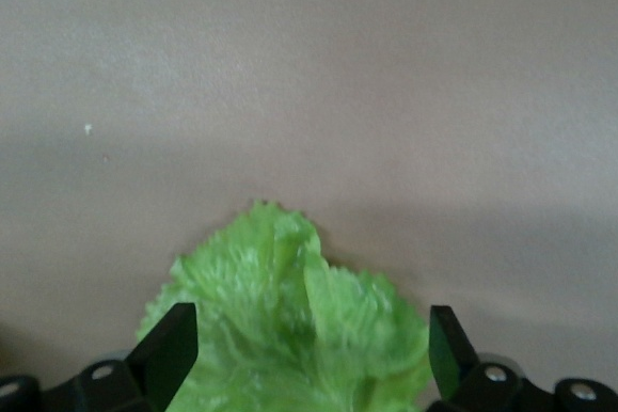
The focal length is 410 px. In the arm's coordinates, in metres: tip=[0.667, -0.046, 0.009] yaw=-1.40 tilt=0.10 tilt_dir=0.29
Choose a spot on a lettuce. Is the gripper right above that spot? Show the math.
Lettuce: pixel (306, 339)
Going straight down, the gripper lands at: (316, 316)
Error right in the image ≈ -0.004 m
Error up in the image ≈ -0.011 m
Image right, in the arm's axes = (cos(yaw), sin(yaw)) = (cos(-1.40), sin(-1.40)) = (0.170, -0.985)
Image up, in the arm's axes = (-sin(yaw), cos(yaw)) = (0.985, 0.170)
Move = error right × image right + error up × image up = -0.004 × (0.170, -0.985) + (-0.011) × (0.985, 0.170) = (-0.012, 0.002) m
Target = tip + move = (0.667, -0.046) + (-0.012, 0.002) = (0.655, -0.044) m
Distance to move = √((-0.012)² + 0.002²) = 0.012 m
Lined up (within 0.02 m)? 0.012 < 0.02, so yes
